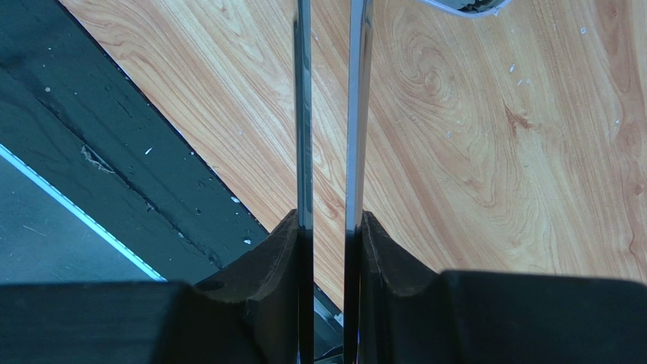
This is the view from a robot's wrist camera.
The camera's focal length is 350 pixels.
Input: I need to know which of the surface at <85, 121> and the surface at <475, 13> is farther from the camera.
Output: the surface at <85, 121>
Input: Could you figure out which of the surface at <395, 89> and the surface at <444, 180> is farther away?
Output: the surface at <444, 180>
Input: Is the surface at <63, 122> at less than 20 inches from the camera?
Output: yes
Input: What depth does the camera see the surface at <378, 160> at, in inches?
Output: 9.9 inches
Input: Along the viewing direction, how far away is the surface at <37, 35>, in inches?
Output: 8.5 inches
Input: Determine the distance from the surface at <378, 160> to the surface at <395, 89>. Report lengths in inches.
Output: 2.1 inches
